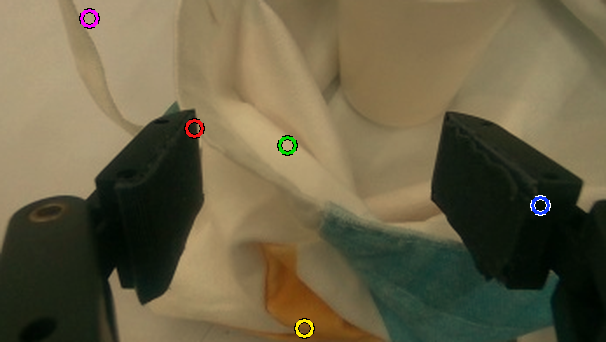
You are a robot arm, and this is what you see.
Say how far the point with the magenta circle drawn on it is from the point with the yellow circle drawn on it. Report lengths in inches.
9.9
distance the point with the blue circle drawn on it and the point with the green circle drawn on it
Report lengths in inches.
3.4
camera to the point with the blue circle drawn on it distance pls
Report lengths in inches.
3.0
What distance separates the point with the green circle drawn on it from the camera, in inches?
5.6
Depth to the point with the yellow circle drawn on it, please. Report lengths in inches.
5.4
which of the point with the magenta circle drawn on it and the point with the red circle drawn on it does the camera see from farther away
point with the magenta circle drawn on it
